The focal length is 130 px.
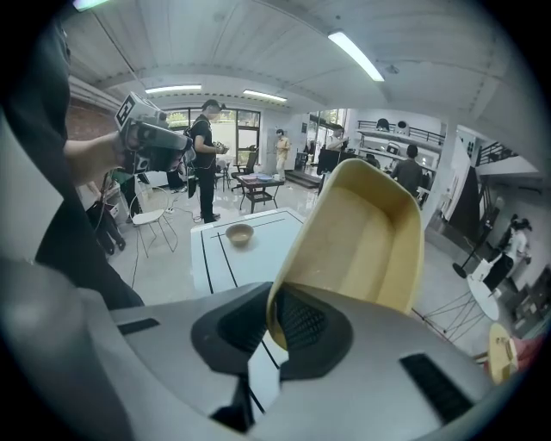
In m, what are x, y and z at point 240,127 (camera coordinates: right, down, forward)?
(-1.323, -3.457, 4.267)

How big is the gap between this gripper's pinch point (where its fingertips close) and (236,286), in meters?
0.317

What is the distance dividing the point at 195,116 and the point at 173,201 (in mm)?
3076

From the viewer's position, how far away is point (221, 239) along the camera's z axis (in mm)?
533

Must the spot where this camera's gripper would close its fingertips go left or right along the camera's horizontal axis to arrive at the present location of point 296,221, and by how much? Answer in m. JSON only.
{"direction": "right", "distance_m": 0.124}

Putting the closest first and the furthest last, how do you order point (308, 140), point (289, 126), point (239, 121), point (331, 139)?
point (331, 139) < point (239, 121) < point (289, 126) < point (308, 140)

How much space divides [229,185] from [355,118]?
8450 mm

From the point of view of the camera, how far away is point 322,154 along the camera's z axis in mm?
2542

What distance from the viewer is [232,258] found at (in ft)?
1.477

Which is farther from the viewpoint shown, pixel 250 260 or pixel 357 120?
pixel 357 120

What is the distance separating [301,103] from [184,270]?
215.78 inches

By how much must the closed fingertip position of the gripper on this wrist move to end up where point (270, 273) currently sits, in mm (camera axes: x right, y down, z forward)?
(-8, 134, 307)

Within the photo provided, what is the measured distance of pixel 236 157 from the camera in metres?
4.649

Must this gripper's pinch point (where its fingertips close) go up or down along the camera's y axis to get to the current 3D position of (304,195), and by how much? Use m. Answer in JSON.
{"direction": "up", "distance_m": 0.640}

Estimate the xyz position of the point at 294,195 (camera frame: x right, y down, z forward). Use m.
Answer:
(0.526, -0.607, 3.430)

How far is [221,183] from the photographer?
3.909 metres

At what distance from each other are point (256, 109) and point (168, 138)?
18.570 feet

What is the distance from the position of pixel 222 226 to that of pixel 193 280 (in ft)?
3.140

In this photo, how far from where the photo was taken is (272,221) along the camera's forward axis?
69.5 cm

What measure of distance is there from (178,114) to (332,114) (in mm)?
7098

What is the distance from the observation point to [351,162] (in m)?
0.120

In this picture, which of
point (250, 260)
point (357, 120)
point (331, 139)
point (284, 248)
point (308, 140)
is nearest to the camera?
point (250, 260)

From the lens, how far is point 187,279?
1104 mm

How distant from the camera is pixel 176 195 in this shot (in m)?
3.000

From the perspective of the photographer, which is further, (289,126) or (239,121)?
(289,126)

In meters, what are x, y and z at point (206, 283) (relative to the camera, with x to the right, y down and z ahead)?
(-0.215, 0.206, 0.349)

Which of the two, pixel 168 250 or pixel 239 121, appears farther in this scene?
pixel 239 121
